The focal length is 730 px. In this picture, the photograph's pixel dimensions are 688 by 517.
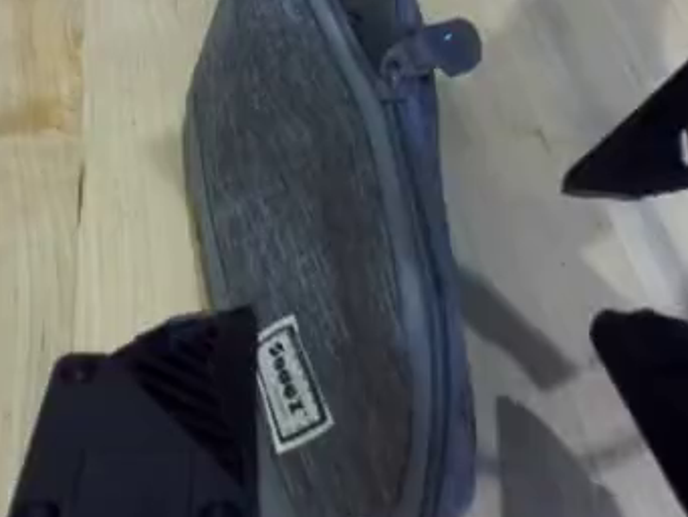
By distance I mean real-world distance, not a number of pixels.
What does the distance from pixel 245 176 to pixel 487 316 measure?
0.370 ft

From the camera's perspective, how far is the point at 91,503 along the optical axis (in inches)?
4.00

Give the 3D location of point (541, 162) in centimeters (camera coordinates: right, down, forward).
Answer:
(8.9, -4.3, 34.7)

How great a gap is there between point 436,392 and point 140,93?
0.22 meters

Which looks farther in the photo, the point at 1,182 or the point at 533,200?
the point at 533,200

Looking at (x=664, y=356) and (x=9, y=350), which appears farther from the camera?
(x=9, y=350)

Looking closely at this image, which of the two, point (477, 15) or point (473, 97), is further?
point (477, 15)

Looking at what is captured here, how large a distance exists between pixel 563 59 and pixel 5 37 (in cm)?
27.8

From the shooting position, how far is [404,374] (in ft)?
0.60

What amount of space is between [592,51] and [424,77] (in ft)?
0.67

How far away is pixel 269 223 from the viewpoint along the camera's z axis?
239 mm

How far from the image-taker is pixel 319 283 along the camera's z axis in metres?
0.22

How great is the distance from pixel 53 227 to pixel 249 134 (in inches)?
3.78

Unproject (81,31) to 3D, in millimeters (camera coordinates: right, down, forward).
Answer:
(-128, -111, 349)

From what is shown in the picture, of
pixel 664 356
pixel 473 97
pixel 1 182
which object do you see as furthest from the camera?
pixel 473 97

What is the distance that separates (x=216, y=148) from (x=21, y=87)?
12.1cm

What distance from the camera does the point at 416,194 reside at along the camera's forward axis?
199 mm

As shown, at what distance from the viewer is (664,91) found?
0.20 metres

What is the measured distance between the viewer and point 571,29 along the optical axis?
40.3cm

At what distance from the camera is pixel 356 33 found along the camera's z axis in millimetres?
234

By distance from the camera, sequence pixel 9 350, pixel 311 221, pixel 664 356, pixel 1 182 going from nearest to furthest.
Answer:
pixel 664 356, pixel 311 221, pixel 9 350, pixel 1 182

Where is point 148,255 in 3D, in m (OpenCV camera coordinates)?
(-0.078, -0.001, 0.286)

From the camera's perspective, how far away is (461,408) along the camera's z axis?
0.599 ft
